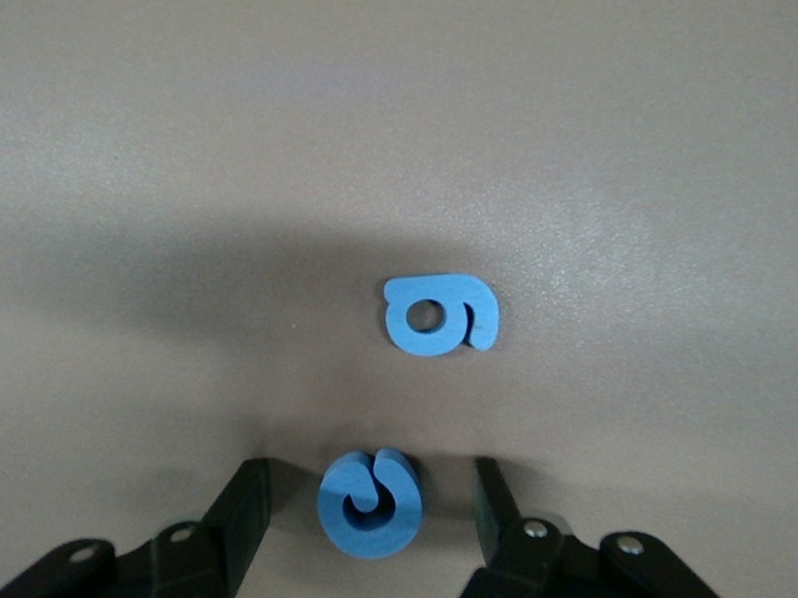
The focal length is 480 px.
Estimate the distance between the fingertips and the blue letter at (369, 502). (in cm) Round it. 2
